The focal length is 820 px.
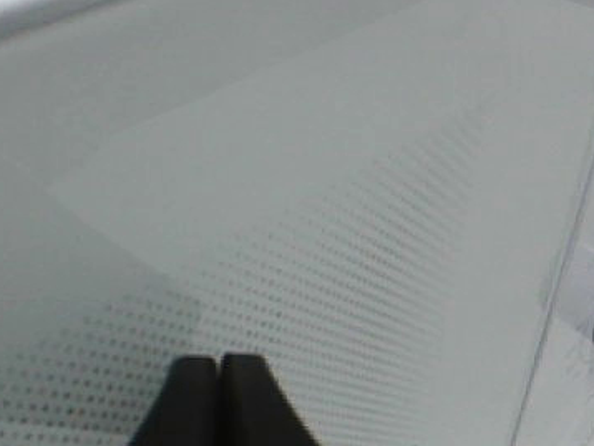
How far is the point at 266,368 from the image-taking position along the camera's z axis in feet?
0.364

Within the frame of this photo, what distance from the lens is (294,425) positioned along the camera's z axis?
96 mm

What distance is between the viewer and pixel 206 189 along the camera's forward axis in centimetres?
11.8

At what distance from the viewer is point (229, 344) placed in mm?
138

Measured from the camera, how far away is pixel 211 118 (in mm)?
113

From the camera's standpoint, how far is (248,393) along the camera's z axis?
102 mm
